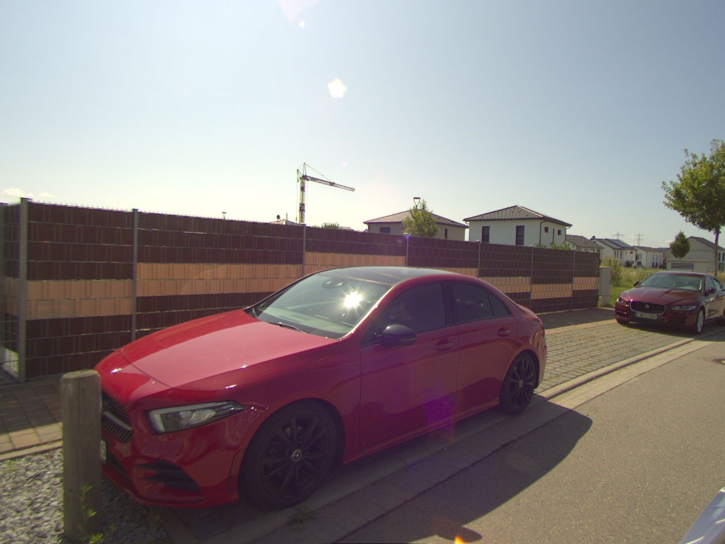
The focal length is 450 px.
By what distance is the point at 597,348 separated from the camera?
793 centimetres

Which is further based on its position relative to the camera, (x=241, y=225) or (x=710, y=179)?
(x=710, y=179)

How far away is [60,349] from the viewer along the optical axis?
5054 millimetres

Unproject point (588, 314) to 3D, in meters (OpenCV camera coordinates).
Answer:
(6.33, 1.16, 12.45)

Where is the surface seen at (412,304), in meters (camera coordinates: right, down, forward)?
(0.46, 0.28, 4.06)

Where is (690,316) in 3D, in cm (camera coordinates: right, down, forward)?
(760, 98, 1023)

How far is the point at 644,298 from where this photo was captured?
10.8 meters

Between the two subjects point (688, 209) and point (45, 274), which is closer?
point (45, 274)

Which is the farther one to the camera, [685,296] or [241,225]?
[685,296]

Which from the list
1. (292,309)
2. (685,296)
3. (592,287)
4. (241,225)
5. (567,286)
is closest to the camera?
(292,309)

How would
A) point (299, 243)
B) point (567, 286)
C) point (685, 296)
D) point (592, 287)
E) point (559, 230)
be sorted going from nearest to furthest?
1. point (299, 243)
2. point (685, 296)
3. point (567, 286)
4. point (592, 287)
5. point (559, 230)

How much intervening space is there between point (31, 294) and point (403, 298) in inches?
156

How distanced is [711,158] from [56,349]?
17.7m

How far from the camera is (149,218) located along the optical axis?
5623 mm

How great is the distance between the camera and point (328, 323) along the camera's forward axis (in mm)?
4936

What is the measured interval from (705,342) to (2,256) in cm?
1202

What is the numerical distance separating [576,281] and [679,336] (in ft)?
14.5

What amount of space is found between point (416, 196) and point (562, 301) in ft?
61.4

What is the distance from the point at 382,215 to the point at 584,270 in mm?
51682

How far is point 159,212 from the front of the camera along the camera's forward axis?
18.7 ft

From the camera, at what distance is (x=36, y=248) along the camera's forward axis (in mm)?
4891

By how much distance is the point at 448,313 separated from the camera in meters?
3.88

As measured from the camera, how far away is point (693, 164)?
1504 centimetres
